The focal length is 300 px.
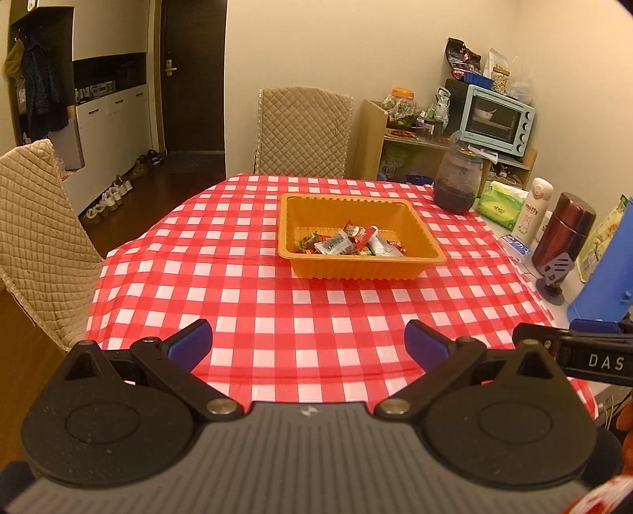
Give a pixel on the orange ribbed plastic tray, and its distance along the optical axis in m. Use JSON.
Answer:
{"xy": [356, 269], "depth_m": 0.462}

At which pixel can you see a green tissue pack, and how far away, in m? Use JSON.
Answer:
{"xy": [500, 203], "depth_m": 0.701}

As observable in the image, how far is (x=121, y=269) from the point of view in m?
0.458

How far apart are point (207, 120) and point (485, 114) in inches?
104.88

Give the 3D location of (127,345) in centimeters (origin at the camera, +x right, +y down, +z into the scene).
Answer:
(-25.1, 13.2, 33.7)

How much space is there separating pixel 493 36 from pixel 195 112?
9.298 feet

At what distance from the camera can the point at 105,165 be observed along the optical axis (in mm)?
1987

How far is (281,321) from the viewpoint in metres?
0.407

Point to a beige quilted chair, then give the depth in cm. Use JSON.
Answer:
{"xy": [302, 130], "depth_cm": 126.5}

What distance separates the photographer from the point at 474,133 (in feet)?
3.904

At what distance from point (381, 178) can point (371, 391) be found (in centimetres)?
113.7

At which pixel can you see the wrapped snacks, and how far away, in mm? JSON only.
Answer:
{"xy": [350, 243], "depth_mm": 530}

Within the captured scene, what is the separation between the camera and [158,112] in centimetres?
266.4

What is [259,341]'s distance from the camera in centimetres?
37.6

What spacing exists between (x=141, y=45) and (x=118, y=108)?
2.547ft

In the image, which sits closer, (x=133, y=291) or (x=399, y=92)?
(x=133, y=291)

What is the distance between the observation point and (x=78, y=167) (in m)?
1.653

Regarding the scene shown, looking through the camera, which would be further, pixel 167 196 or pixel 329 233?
pixel 167 196

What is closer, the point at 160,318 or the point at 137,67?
the point at 160,318

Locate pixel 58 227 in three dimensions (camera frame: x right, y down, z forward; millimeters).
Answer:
(-811, -72, 697)

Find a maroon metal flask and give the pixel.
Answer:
[563, 233]

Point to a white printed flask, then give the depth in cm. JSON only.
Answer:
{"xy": [532, 209], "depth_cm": 56.9}

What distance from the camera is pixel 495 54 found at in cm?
110.5
